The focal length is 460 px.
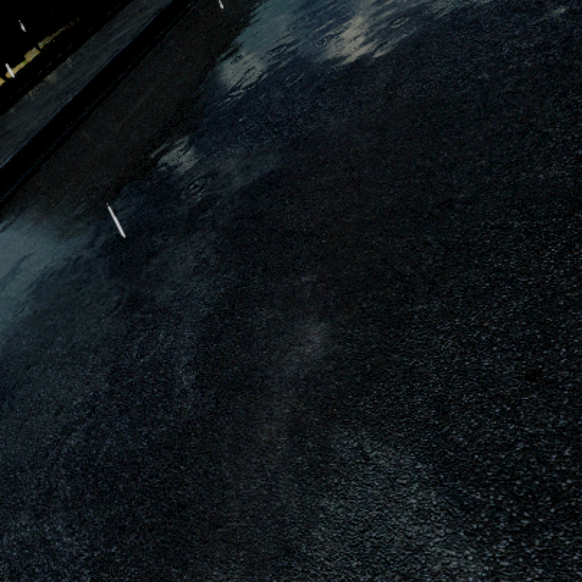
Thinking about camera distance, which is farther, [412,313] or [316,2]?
[316,2]

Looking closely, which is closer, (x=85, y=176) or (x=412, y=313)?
(x=412, y=313)

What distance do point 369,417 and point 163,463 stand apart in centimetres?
86

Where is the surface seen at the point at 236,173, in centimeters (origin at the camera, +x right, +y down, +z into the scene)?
(-37, -82, 312)

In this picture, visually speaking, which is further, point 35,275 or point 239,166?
point 35,275

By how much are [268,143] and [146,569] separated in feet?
8.29

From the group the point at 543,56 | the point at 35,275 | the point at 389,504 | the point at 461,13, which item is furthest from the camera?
the point at 35,275

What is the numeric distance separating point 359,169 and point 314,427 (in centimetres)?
140

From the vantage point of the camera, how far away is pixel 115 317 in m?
2.73

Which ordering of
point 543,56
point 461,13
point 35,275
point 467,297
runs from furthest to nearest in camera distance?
point 35,275 > point 461,13 > point 543,56 > point 467,297

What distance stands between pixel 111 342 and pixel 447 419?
1.88 metres

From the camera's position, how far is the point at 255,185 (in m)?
2.88

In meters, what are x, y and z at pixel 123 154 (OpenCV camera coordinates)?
(-1.78, -1.46, 4.76)

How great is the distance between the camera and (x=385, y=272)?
1875 mm

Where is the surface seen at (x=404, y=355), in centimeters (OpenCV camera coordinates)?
(39, 21, 161)

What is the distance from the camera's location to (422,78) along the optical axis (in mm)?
2667

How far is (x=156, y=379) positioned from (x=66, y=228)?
263 centimetres

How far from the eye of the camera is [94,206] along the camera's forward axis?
164 inches

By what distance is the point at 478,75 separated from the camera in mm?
2396

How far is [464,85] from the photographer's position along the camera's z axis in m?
2.40

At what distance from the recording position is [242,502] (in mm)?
1582

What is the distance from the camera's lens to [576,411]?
4.09 feet

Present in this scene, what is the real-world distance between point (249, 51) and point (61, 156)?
10.2 ft
